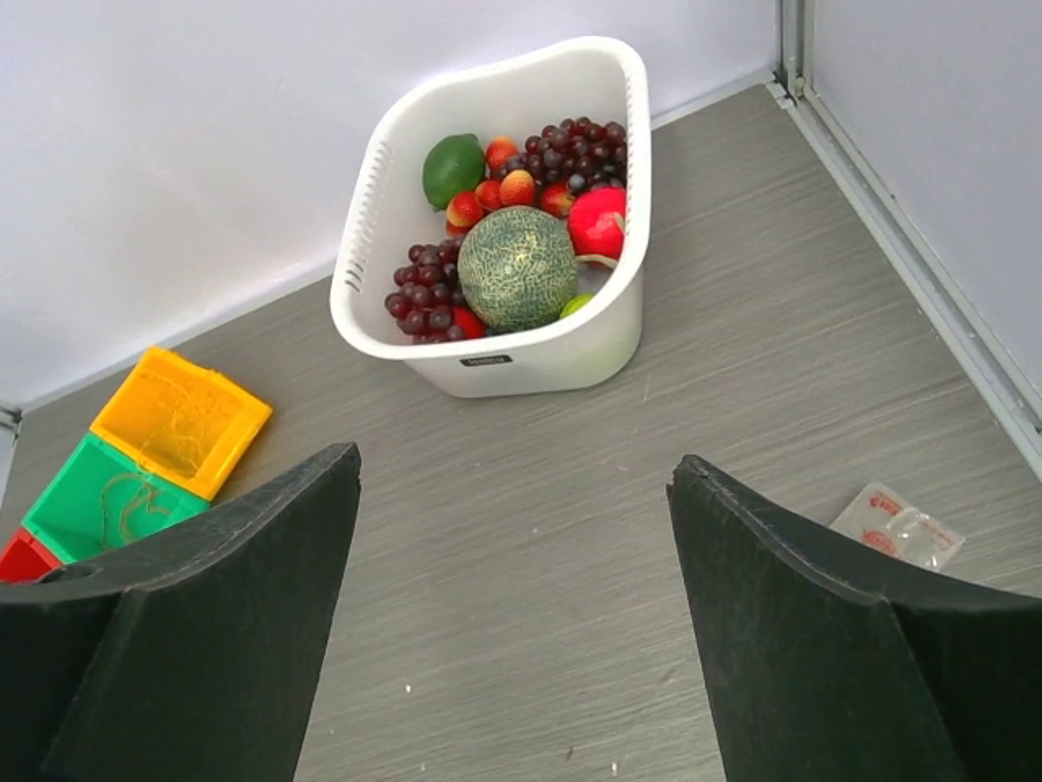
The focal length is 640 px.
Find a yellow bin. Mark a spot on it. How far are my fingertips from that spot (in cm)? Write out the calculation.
Where the fingertips would meet: at (511, 467), depth ≈ 14.9 cm
Yellow bin: at (175, 416), depth ≈ 79.5 cm
Ahead = object depth − fingertip depth = 79.5 − 14.9 = 64.6 cm
Right of the fingertips ≈ -43.4 cm
Down from the fingertips ≈ 1.4 cm
Straight-line distance = √(ahead² + right² + down²) = √(64.6² + (-43.4)² + 1.4²) = 77.8 cm
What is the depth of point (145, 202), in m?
0.725
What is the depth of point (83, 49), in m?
0.582
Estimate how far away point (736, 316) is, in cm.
59.4
